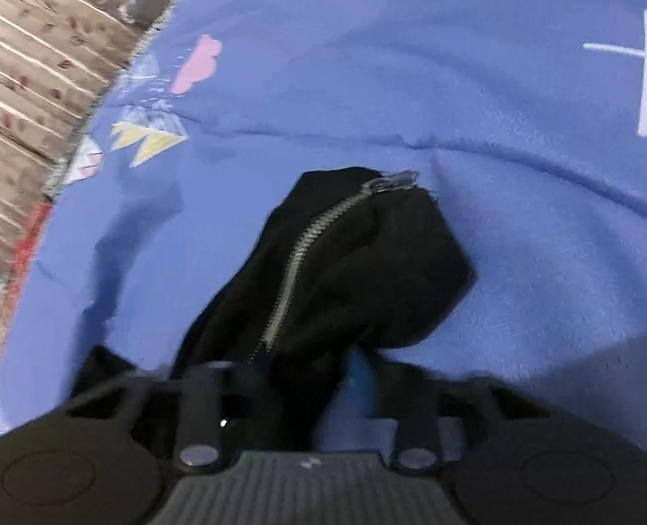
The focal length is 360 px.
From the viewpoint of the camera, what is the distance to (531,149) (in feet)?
0.398

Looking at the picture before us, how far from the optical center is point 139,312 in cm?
31.8

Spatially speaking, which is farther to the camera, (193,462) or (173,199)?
(173,199)

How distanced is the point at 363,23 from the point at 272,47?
0.128 meters

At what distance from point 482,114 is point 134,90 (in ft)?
1.550

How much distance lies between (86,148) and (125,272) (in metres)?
0.227

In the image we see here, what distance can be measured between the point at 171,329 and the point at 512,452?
0.257 metres

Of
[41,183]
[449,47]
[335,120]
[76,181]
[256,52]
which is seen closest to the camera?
[449,47]

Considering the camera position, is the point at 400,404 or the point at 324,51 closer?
the point at 400,404

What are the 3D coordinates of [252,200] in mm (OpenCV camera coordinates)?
(-50, -44, 253)

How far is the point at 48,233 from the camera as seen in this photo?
0.426 m

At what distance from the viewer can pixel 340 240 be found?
5.32 inches

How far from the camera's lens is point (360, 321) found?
12.4 centimetres

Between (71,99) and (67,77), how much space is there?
0.255 feet

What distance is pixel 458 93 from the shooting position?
156 millimetres

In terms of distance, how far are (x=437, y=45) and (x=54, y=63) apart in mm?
1205

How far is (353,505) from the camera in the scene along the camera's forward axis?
0.045 m

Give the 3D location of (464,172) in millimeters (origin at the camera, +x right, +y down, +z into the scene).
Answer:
(58, -37, 139)

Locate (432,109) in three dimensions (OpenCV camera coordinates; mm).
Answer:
(54, -75, 165)

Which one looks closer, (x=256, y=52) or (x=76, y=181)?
(x=256, y=52)

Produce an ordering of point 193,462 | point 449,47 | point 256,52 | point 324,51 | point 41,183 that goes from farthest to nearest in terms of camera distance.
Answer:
point 41,183, point 256,52, point 324,51, point 449,47, point 193,462

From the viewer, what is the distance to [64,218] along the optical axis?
0.418m

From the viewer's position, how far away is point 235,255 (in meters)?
0.237
